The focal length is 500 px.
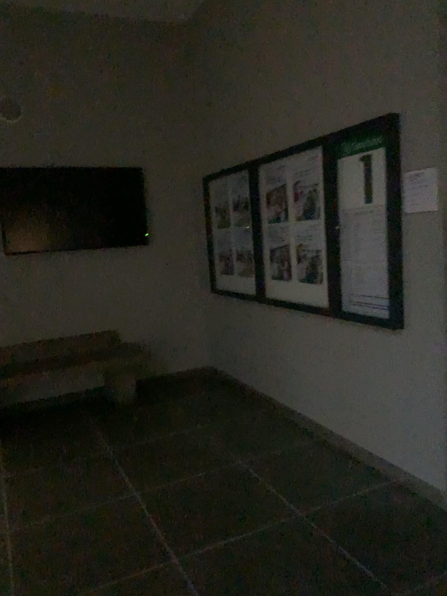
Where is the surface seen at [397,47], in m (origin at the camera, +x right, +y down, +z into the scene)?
(0.87, -1.26, 2.49)

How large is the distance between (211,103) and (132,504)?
3.43 metres

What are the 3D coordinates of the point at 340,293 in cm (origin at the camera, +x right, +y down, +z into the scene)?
(73, -3, 312)

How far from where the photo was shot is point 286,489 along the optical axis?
2806mm

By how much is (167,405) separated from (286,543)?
2.13 meters

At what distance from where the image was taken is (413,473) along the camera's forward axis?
2726mm

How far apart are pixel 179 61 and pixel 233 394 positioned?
3.22 metres

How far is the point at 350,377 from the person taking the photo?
10.4 ft

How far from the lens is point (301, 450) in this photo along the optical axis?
3.27m

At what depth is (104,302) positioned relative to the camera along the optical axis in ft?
15.5

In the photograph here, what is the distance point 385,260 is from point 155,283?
270 centimetres

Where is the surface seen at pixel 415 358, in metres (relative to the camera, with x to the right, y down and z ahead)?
(1.01, 0.32, 2.63)

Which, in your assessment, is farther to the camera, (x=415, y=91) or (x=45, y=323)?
(x=45, y=323)

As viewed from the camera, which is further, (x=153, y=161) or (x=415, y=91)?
(x=153, y=161)

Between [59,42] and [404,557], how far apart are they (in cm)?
455

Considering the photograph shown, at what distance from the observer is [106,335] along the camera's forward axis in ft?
15.5

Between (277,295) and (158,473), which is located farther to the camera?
(277,295)

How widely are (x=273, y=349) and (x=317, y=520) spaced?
167cm

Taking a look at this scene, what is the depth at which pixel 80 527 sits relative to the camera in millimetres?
2581

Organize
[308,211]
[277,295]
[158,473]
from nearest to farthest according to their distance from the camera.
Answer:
[158,473], [308,211], [277,295]

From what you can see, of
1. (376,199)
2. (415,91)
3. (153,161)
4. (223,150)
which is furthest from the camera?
(153,161)

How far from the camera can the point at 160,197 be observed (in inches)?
191

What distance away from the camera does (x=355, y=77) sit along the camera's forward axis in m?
2.78
